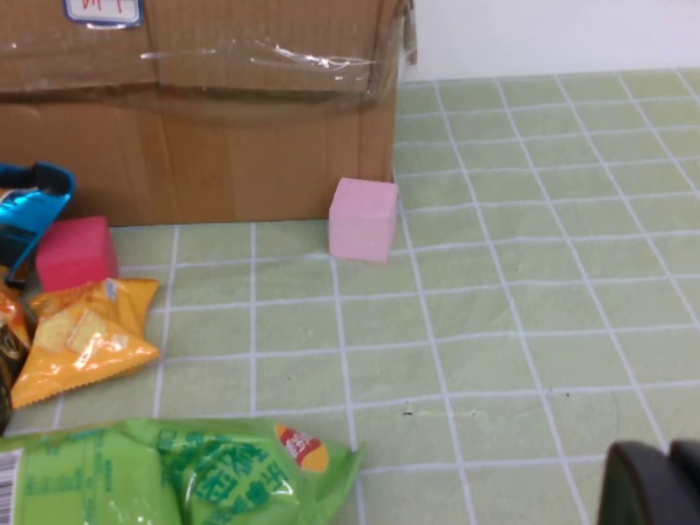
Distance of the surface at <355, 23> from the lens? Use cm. 44.1 cm
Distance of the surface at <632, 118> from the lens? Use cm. 64.6 cm
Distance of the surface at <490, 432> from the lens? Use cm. 41.3 cm
